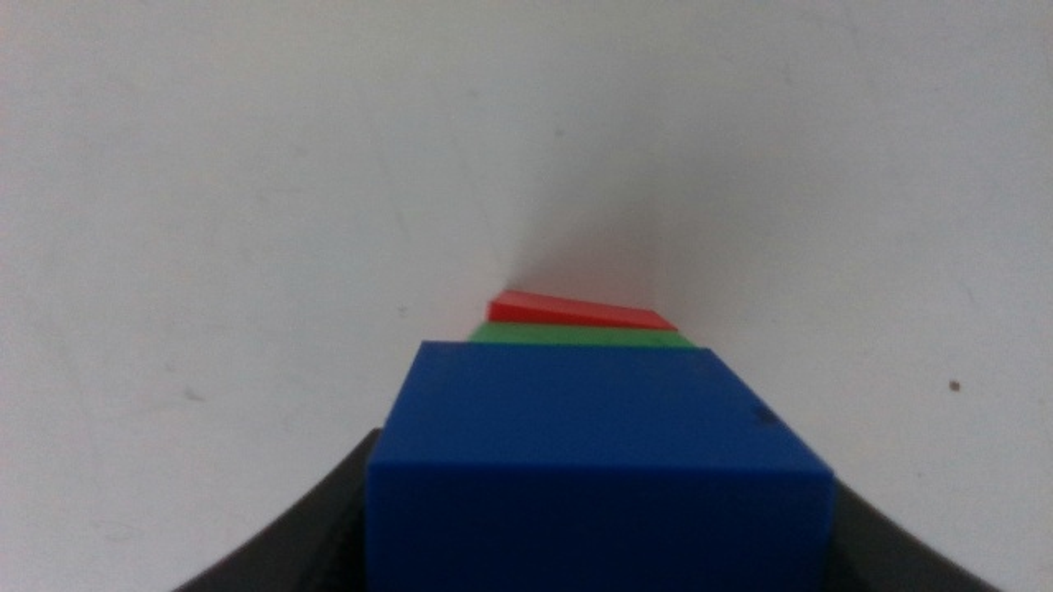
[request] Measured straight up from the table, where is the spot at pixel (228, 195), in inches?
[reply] 0.0
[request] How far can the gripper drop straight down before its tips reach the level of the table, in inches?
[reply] 4.5
